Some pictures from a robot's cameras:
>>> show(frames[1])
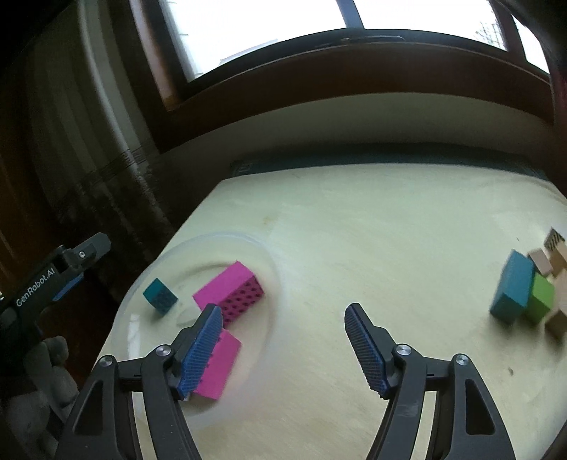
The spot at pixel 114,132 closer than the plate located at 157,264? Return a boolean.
False

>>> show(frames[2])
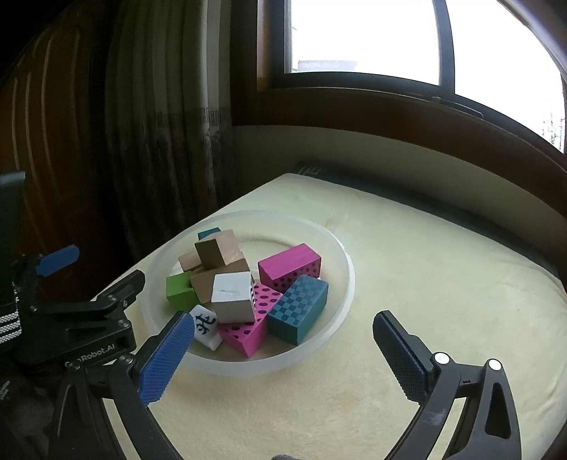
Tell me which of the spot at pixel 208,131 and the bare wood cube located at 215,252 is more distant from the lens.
Between the spot at pixel 208,131 and the bare wood cube located at 215,252, the object deeper in the scene is the spot at pixel 208,131.

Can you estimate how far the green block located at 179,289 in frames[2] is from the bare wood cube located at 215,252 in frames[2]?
The estimated distance from the green block located at 179,289 in frames[2] to the bare wood cube located at 215,252 in frames[2] is 5.4 centimetres.

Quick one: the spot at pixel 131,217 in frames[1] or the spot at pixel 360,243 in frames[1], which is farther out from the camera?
Between the spot at pixel 131,217 in frames[1] and the spot at pixel 360,243 in frames[1], the one that lies farther from the camera is the spot at pixel 131,217 in frames[1].

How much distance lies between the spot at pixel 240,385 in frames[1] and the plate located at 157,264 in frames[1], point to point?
The Euclidean distance from the spot at pixel 240,385 in frames[1] to the plate located at 157,264 in frames[1] measures 20.1 centimetres.

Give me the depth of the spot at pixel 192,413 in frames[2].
The z-distance from the camera to the spot at pixel 192,413 in frames[2] is 12.2 centimetres.

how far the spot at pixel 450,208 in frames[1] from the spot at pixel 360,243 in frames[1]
The direct distance between the spot at pixel 450,208 in frames[1] and the spot at pixel 360,243 in frames[1] works out to 14.0 centimetres.

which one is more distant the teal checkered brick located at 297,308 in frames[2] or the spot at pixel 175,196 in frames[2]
Of the teal checkered brick located at 297,308 in frames[2] and the spot at pixel 175,196 in frames[2], the one with the larger depth is the spot at pixel 175,196 in frames[2].

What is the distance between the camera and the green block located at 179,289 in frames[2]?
The green block located at 179,289 in frames[2] appears at a camera distance of 19.3 centimetres.

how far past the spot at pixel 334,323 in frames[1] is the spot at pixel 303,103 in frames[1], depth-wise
The spot at pixel 303,103 in frames[1] sits deeper in the scene than the spot at pixel 334,323 in frames[1], by 21.8 centimetres.

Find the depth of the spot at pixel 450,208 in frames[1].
The depth of the spot at pixel 450,208 in frames[1] is 22.1 centimetres.

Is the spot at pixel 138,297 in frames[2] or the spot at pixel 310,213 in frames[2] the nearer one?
In the comparison between the spot at pixel 138,297 in frames[2] and the spot at pixel 310,213 in frames[2], the closer to the camera is the spot at pixel 138,297 in frames[2].

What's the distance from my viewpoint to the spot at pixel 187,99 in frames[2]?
The distance between the lens and the spot at pixel 187,99 in frames[2] is 50.5 centimetres.

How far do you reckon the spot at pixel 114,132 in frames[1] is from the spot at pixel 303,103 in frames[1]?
From the spot at pixel 114,132 in frames[1] to the spot at pixel 303,103 in frames[1] it is 51.9 centimetres.

